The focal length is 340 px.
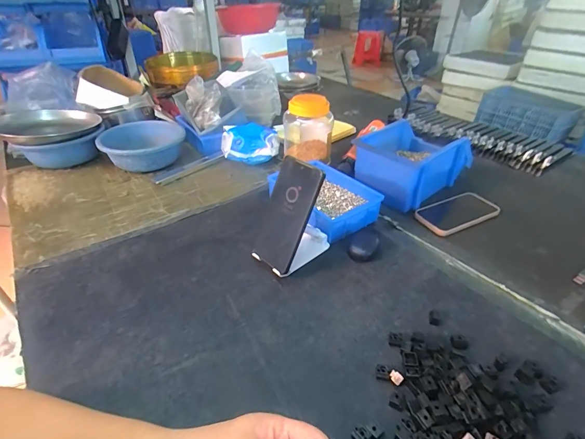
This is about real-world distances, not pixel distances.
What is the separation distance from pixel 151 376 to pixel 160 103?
980 millimetres

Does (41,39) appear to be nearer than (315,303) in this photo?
No

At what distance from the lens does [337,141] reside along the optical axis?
0.955 meters

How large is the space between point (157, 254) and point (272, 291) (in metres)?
0.217

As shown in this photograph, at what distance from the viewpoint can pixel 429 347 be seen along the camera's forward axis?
411 mm

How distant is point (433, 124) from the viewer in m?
1.009

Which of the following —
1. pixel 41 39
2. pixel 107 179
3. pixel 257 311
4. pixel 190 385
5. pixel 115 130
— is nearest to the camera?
pixel 190 385

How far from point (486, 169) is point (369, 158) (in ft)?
1.093

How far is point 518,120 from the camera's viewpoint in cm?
215.8

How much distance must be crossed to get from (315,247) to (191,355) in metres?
0.258

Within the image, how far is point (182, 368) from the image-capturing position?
40.0 cm

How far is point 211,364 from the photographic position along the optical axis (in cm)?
40.4

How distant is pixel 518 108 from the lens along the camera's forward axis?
217.9cm

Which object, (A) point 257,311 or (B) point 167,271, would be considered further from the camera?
(B) point 167,271

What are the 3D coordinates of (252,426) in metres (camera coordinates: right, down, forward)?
(-0.031, 0.160, 0.260)

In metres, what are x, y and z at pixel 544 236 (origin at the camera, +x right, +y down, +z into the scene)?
(0.452, 0.031, 0.602)

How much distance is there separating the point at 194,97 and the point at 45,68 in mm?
517

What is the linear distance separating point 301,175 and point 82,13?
1066mm

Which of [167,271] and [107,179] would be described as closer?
[167,271]

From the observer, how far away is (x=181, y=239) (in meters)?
0.604

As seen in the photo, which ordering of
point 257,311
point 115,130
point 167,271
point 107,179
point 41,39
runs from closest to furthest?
point 257,311 < point 167,271 < point 107,179 < point 115,130 < point 41,39

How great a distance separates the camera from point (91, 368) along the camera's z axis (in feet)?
1.318

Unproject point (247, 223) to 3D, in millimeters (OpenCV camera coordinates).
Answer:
(-84, 8, 632)
